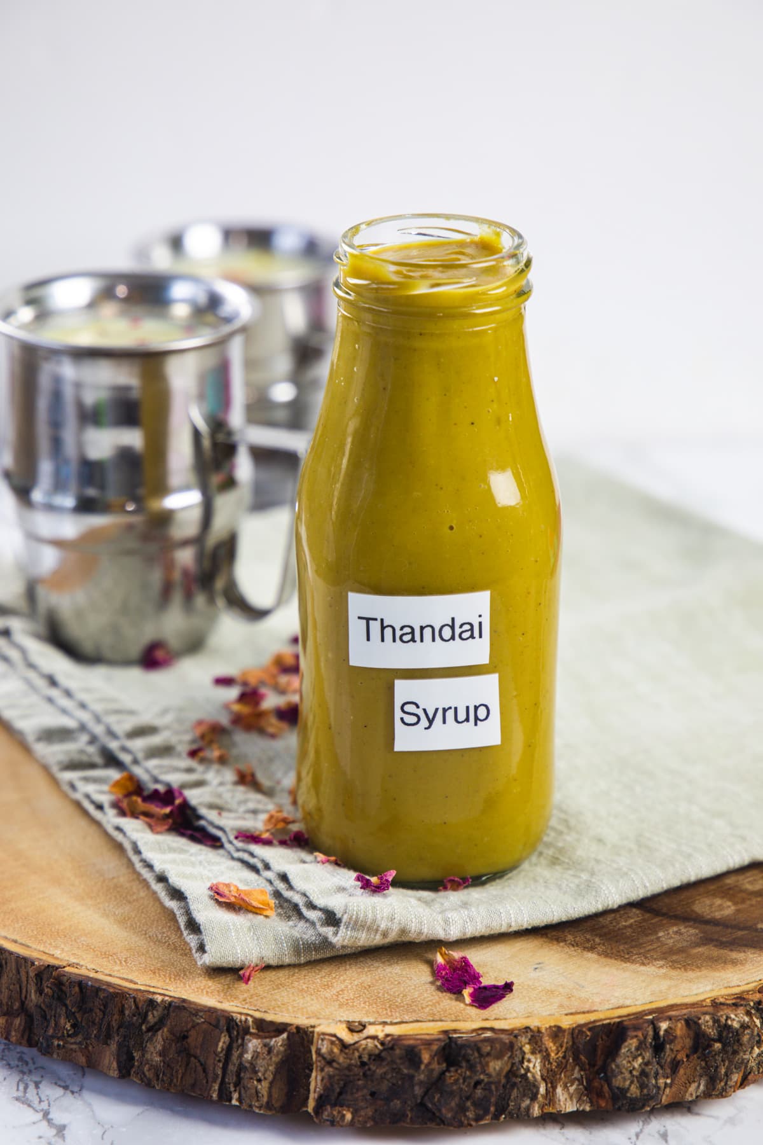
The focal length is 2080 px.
- Between the white label at (419,630) and the steel cup handle at (227,546), which is further from where the shot was taken?
- the steel cup handle
- How far away from the viewer does the bottle mouth sit in cm?
- 50.5 centimetres
- Please report the distance between the lens and the point at (604,210). Use cm.
- 102.7 centimetres
